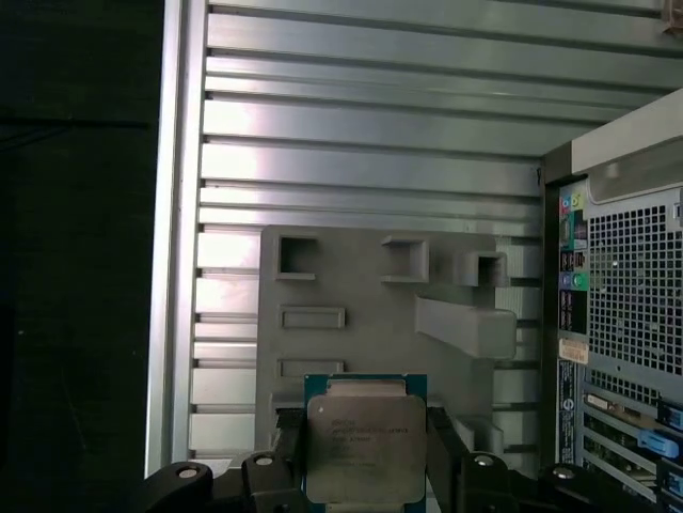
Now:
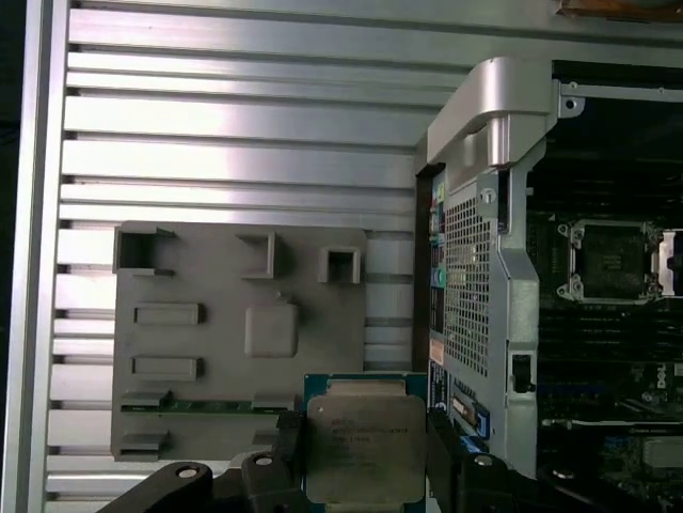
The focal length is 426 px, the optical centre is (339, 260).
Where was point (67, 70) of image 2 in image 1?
[205, 74]
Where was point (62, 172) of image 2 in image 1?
[201, 176]
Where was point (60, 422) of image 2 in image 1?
[201, 426]
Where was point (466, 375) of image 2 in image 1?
[635, 373]
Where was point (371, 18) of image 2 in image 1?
[496, 32]
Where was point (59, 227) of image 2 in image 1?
[198, 230]
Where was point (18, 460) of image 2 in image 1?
[161, 463]
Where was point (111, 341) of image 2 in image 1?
[252, 345]
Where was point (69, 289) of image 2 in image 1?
[209, 293]
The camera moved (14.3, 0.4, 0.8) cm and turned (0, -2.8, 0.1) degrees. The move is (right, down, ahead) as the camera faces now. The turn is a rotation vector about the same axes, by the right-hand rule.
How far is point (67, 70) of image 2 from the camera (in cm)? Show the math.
In image 1: (205, 74)
Lens distortion: small
Corrected for the turn = (205, 74) rotated by (0, 2.8, -0.1) degrees = (227, 77)
Disparity in x = 227 - 67 = 160 px
Pixels from centre = 227 - 339 = -112 px
Depth = (focal length * move right - pixels from centre * move ahead) / disparity = (426 * 14.3 - (-112) * 0.8) / 160 = (6091.8 - (-89.6)) / 160 = 6181.4 / 160 = 38.6 cm
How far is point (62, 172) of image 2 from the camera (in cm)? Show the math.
In image 1: (201, 176)
Lens distortion: small
Corrected for the turn = (201, 176) rotated by (0, 2.8, -0.1) degrees = (224, 177)
Disparity in x = 224 - 62 = 162 px
Pixels from centre = 224 - 339 = -115 px
Depth = (focal length * move right - pixels from centre * move ahead) / disparity = (426 * 14.3 - (-115) * 0.8) / 162 = (6091.8 - (-92)) / 162 = 6183.8 / 162 = 38.2 cm
